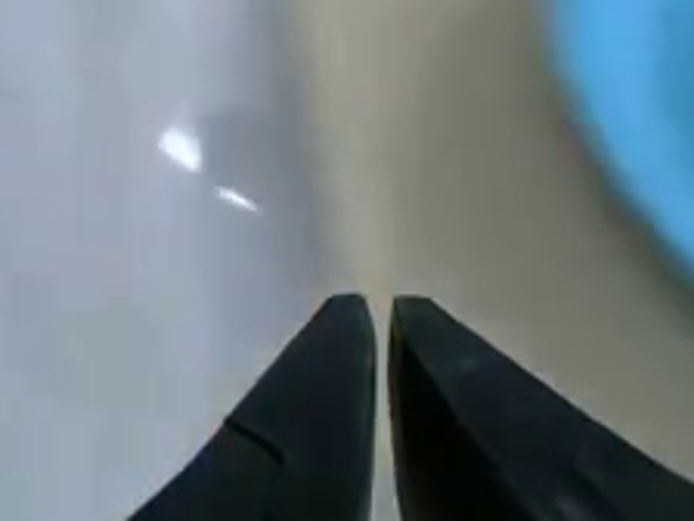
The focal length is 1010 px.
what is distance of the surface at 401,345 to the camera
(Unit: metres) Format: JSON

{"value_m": 0.094}

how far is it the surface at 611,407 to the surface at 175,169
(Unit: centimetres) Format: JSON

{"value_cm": 12.8}

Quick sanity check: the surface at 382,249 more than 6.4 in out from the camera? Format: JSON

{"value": true}

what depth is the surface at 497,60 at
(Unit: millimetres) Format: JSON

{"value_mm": 280}

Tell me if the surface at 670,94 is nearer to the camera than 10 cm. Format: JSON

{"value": false}

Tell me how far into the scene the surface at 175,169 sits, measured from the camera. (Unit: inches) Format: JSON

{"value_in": 10.8}

